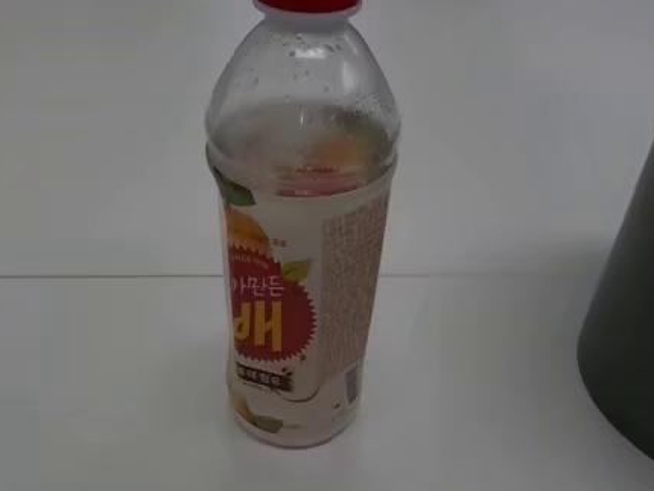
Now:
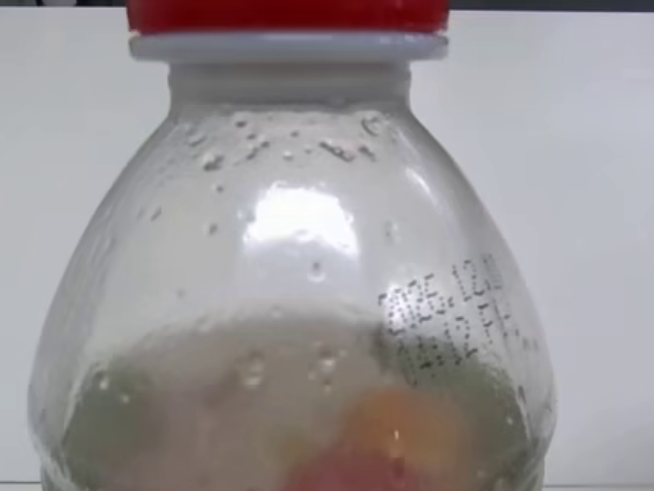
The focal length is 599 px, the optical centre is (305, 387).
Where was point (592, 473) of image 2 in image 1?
[477, 272]
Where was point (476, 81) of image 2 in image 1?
[418, 34]
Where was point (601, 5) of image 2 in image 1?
out of view
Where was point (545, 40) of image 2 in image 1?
[475, 2]
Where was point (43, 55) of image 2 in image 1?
[59, 6]
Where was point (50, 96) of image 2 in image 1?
[73, 39]
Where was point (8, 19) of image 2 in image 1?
out of view
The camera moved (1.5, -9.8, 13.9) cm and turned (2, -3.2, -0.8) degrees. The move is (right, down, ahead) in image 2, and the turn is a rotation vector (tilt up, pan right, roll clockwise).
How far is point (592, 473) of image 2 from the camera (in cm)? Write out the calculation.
Same point in image 1: (477, 272)
Lens distortion: small
Corrected for the turn = (477, 272) rotated by (-2, 3.2, 0.8) degrees = (514, 294)
Shift in y = 294 - 473 = -179 px
Pixels from centre = 294 - 387 = -93 px
Depth = (focal length * move down - pixels from centre * move ahead) / shift = (599 * (-9.8) - (-93) * 13.9) / (-179) = (-5870.2 - (-1292.7)) / (-179) = -4577.5 / (-179) = 25.6 cm
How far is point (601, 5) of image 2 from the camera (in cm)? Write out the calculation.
Same point in image 1: out of view, so can't triangulate
Depth by eye ~ 256.6 cm
